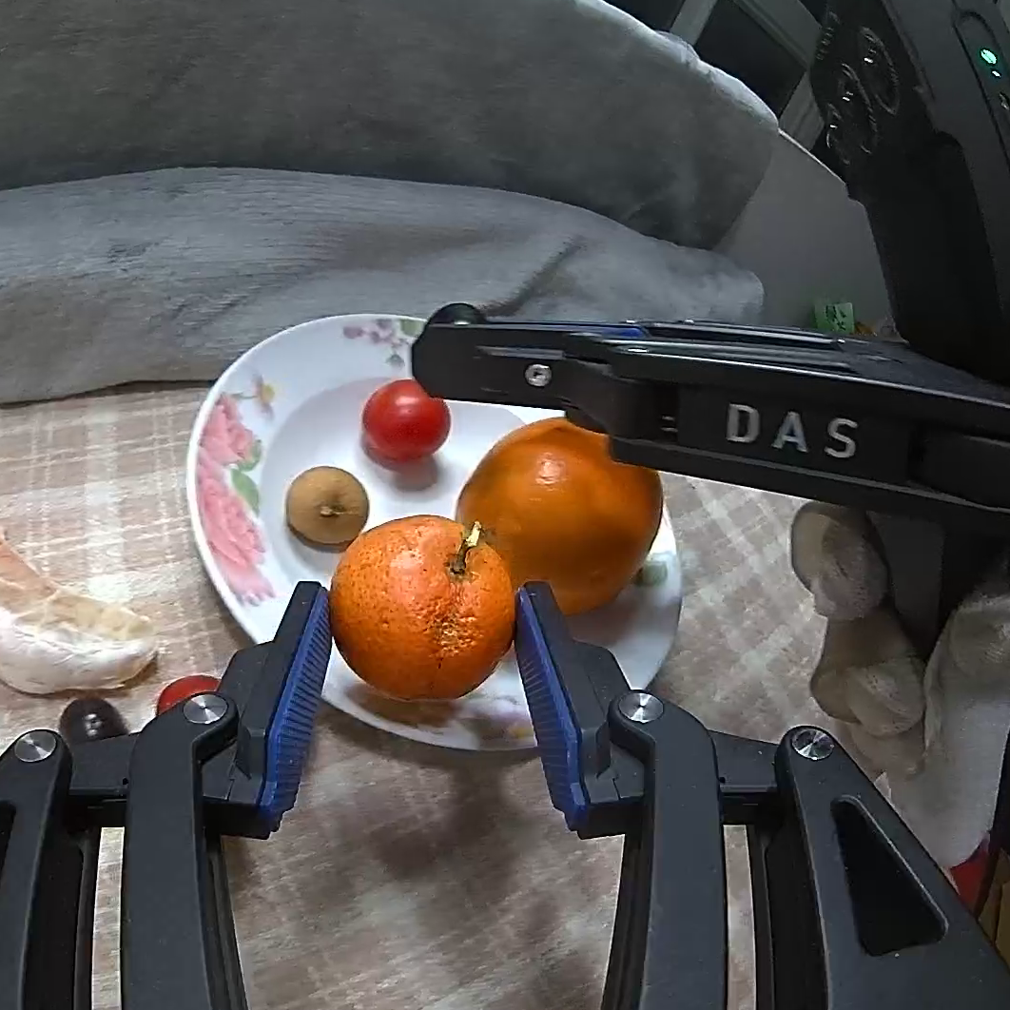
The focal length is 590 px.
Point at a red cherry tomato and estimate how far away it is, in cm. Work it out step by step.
Pixel: (403, 420)
Edge pixels: (368, 399), (438, 448)
Size in the image = sqrt((438 - 368)^2 + (448 - 399)^2) = 85 px
Physical size ≈ 3.2 cm
Depth = focal length * physical size / size in the image = 590 * 3.2 / 85 = 22.2 cm
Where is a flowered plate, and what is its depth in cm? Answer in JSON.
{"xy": [223, 470], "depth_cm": 17.1}
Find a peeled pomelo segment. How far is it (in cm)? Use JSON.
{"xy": [7, 604], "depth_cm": 12.3}
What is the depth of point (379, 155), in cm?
24.7
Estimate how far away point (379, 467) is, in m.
0.22
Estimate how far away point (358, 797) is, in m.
0.14
